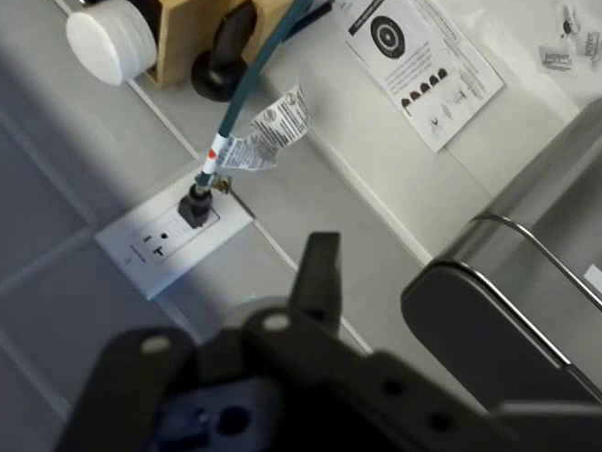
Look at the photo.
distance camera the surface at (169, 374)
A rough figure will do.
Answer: ~10 centimetres
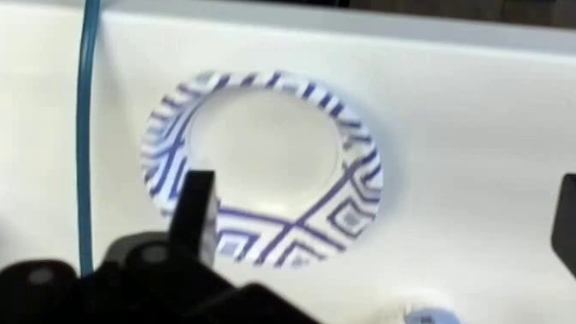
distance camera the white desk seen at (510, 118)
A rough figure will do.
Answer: ~38 centimetres
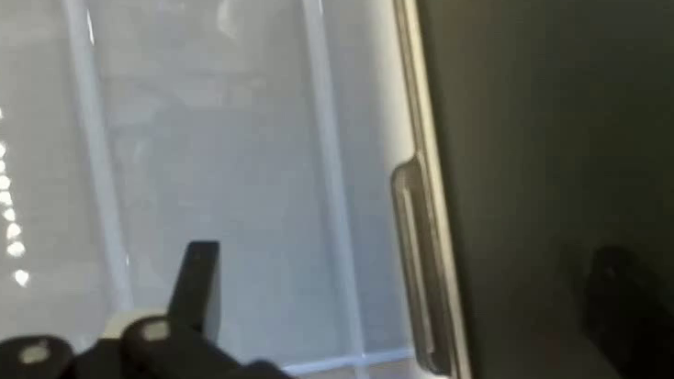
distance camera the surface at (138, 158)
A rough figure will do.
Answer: ~30 centimetres
